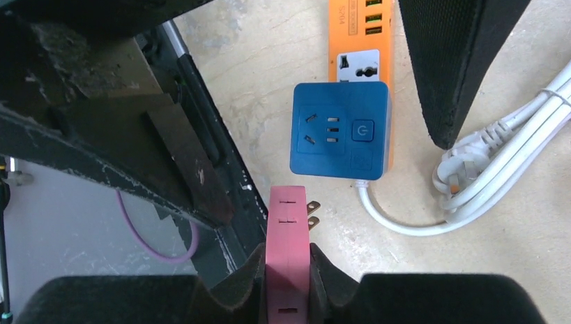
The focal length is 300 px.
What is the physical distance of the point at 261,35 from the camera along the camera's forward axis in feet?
0.96

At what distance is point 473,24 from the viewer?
0.06 metres

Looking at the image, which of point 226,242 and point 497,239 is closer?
point 497,239

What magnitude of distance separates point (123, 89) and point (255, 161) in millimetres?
218

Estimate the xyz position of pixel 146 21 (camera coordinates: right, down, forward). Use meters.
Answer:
(-0.046, -0.046, 0.101)

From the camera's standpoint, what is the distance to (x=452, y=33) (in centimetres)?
6.8

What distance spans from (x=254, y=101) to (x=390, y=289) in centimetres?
28.7

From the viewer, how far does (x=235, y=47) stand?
12.07 inches

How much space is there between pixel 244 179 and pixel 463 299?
29.0 centimetres

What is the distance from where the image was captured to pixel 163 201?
10.1 centimetres

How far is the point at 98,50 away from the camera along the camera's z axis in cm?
9.3

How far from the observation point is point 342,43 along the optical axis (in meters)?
0.25

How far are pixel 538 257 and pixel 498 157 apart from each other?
0.293 feet

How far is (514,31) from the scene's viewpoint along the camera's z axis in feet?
0.69

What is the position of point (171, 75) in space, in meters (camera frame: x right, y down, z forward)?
(-0.120, -0.091, 0.322)

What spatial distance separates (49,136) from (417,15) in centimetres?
9.5

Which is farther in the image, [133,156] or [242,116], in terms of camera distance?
[242,116]

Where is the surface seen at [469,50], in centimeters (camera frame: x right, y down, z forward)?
(4.1, -2.5, 6.6)

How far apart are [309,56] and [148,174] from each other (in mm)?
216

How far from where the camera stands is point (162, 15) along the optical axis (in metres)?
0.10

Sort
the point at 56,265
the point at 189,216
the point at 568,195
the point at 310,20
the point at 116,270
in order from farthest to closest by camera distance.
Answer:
the point at 56,265 > the point at 310,20 > the point at 568,195 > the point at 189,216 > the point at 116,270

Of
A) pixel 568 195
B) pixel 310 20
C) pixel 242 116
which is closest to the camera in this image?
pixel 568 195

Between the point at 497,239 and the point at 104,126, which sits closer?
the point at 104,126
